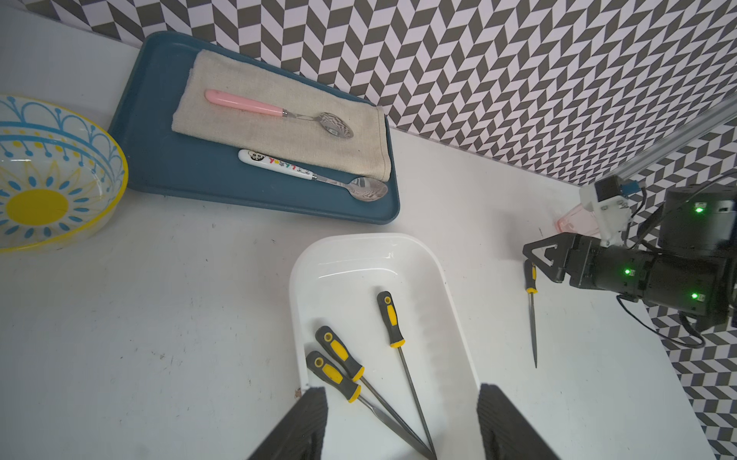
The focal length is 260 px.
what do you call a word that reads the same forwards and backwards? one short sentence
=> It's called a palindrome.
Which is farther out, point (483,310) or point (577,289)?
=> point (577,289)
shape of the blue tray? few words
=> rectangle with rounded corners
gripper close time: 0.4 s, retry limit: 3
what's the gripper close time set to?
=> The gripper close time is 0.4 s.
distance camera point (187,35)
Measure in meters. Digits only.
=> 0.321
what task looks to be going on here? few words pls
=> sorting tools into a bin
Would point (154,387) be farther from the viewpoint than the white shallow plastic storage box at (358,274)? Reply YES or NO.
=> NO.
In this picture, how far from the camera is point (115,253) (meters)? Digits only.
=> 0.232
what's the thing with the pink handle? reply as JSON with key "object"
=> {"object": "spoon"}
